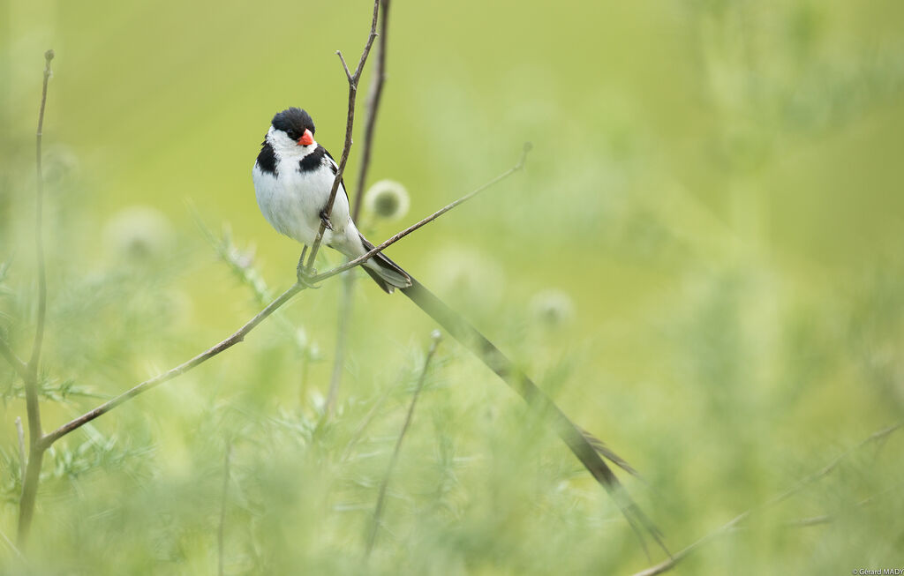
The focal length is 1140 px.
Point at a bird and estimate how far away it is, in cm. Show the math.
Location: (303, 216)
Endpoints: (263, 147), (665, 548)
Span in pixels = √((665 - 263)² + (548 - 147)²) = 568 px
Real span ≈ 30.0 cm
Distance = focal length × real span / span in pixels = 1140 × 30.0 / 568 = 60.2 cm
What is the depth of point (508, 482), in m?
0.344
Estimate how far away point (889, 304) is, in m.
0.794
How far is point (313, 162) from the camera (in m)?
0.613
